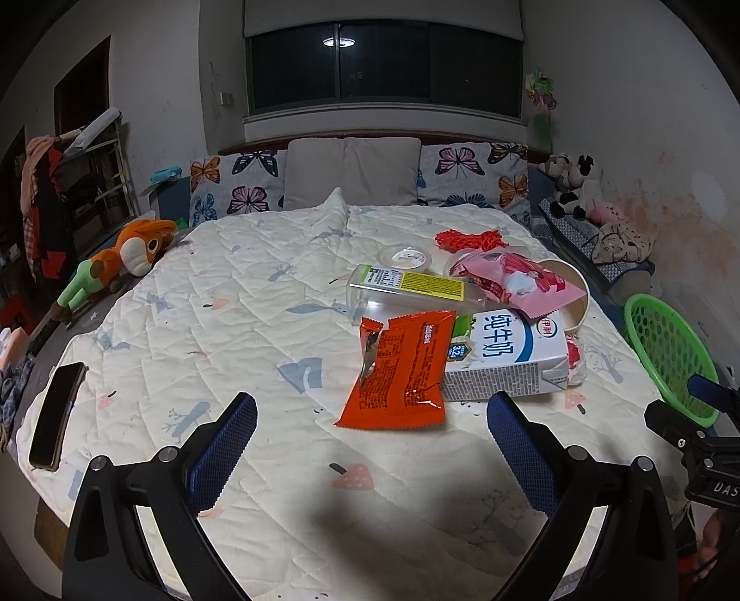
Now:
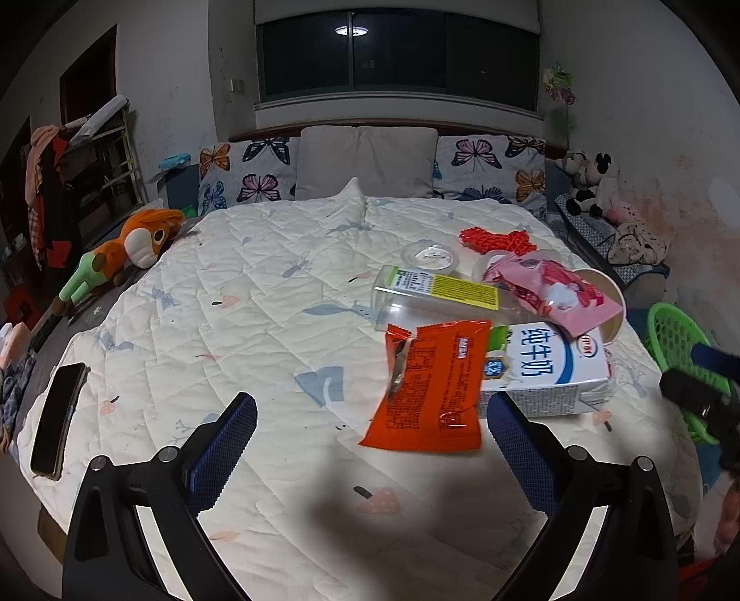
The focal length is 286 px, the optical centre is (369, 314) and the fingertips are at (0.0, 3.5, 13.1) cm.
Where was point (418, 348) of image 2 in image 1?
[388, 337]
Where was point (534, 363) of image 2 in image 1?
[496, 345]
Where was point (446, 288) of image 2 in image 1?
[414, 283]
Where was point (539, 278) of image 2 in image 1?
[501, 268]
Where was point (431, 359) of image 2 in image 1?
[400, 346]
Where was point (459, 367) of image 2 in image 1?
[424, 351]
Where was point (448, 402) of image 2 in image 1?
[413, 381]
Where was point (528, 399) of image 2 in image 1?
[491, 378]
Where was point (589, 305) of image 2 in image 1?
[549, 290]
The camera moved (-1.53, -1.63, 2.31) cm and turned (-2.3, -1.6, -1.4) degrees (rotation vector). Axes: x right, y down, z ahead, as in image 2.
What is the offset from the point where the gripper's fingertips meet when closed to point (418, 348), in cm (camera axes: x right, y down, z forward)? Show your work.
Match in image 1: (388, 337)
Lens distortion: small
Corrected for the turn = (388, 337) rotated by (2.3, 1.6, 1.4) degrees = (396, 326)
Disparity in x = 396 - 418 = -22 px
Pixels from centre = 396 - 369 = 27 px
Depth = (focal length · move right - pixels from centre · move ahead) / disparity = (286 · (-1.53) - 27 · 2.31) / (-22) = (-437.58 - 62.37) / (-22) = -499.95 / (-22) = 22.7 cm
Right of the camera = (x - centre x) · depth / focal length = (418 - 369) · 22.7 / 286 = 3.9 cm
Down from the camera = (y - centre y) · depth / focal length = (348 - 314) · 22.7 / 286 = 2.7 cm
From the fingertips = (right, down, depth) - fingertips = (3.9, 2.7, 22.7) - (0.0, 3.5, 13.1) = (3.9, -0.8, 9.6) cm
Between the fingers? no
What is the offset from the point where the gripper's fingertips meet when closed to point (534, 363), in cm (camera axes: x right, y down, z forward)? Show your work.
Match in image 1: (496, 345)
Lens distortion: too large to triangulate
Depth ≈ 17.1 cm
Right of the camera ≈ 11.4 cm
Down from the camera ≈ 3.3 cm
From the fingertips = (right, down, depth) - fingertips = (11.4, 3.3, 17.1) - (0.0, 3.5, 13.1) = (11.4, -0.2, 4.0) cm
Between the fingers? no
